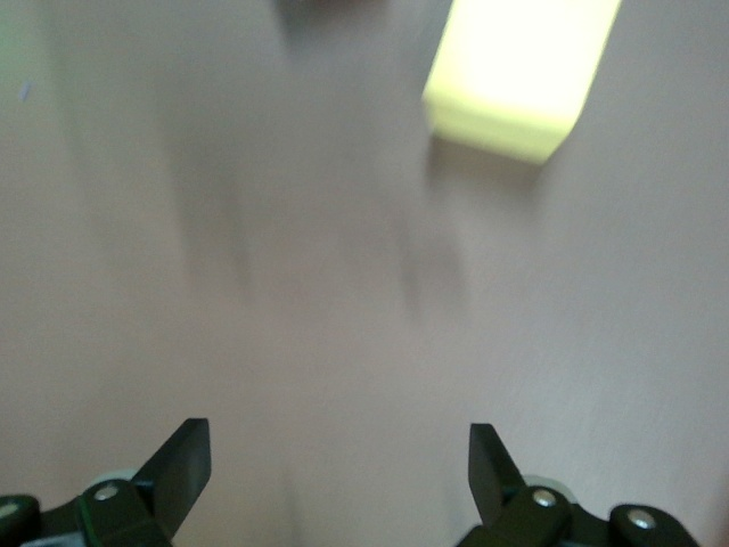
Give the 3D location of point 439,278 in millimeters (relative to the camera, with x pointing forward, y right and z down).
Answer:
(246, 39, 0)

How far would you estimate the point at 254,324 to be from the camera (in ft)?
0.880

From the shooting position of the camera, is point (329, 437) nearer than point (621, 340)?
No

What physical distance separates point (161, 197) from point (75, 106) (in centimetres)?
8.6

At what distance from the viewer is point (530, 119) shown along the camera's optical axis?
0.182 m

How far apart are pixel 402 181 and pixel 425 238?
0.034 metres

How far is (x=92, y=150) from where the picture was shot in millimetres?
283

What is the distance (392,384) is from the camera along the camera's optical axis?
25.4 cm

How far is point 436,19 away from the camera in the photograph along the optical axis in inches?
9.41

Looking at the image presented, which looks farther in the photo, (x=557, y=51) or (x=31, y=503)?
(x=557, y=51)

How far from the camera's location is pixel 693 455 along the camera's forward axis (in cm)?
22.7

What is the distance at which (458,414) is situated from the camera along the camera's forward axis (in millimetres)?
248

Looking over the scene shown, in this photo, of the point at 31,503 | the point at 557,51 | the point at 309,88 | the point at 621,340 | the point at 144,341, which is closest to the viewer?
the point at 31,503

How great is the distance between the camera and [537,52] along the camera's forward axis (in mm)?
177

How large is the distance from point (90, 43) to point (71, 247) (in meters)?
0.131

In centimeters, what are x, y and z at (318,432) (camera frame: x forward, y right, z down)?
(26.4, -3.0, 9.2)

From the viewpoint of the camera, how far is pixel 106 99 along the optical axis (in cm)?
27.9

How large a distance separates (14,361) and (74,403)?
5.4 centimetres

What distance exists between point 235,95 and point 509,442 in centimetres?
25.6

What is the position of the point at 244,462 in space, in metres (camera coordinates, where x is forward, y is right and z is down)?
(0.274, -0.077, 0.115)

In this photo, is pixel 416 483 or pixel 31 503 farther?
pixel 416 483

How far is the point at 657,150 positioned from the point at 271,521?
0.304m

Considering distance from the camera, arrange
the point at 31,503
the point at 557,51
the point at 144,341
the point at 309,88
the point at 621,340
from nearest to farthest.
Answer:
the point at 31,503 → the point at 557,51 → the point at 621,340 → the point at 309,88 → the point at 144,341
